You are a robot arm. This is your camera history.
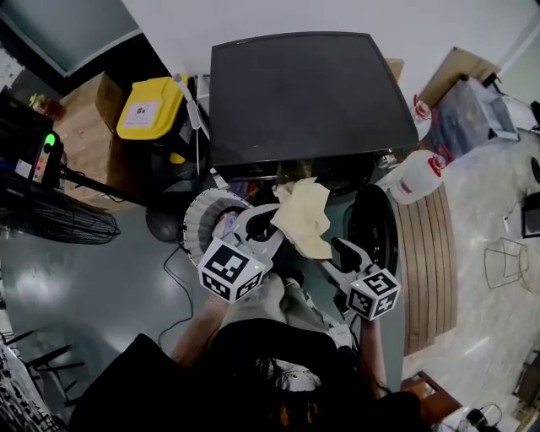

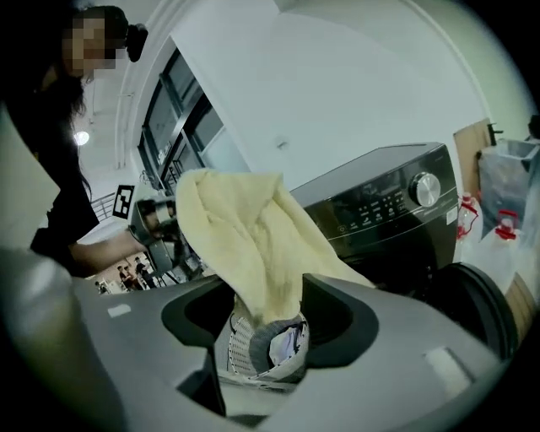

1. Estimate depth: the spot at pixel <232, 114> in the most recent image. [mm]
996
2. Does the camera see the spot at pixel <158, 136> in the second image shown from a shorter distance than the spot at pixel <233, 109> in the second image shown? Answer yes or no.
No
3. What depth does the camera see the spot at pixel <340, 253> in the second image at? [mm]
278
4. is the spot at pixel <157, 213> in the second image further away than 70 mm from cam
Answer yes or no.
Yes
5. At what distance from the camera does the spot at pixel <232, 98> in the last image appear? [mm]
925
